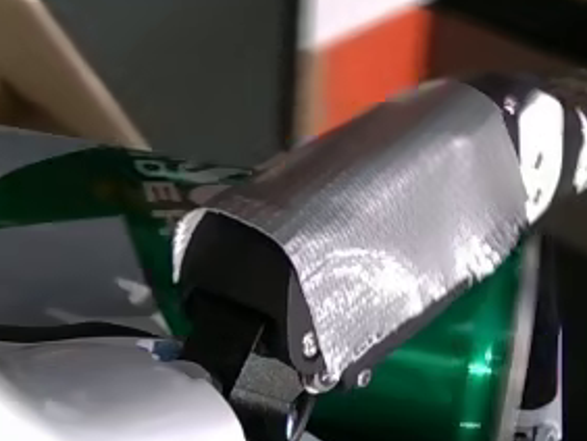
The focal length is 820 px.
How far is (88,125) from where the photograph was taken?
36.5 centimetres

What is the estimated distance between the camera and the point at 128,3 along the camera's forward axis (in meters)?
0.427

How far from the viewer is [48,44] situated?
1.046 feet

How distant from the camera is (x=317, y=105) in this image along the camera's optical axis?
0.608 meters

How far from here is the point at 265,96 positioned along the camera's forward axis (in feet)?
1.788

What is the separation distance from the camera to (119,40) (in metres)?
0.433

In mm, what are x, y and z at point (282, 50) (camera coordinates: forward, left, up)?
(538, 6, 109)

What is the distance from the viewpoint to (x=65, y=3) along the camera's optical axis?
0.399 m

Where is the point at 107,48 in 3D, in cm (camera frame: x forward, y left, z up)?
(42.9, 9.1, 8.5)

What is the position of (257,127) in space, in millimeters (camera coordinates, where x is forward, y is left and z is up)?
(550, 22, 61)

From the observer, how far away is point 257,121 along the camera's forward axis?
1.797ft

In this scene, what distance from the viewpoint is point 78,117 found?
14.36 inches
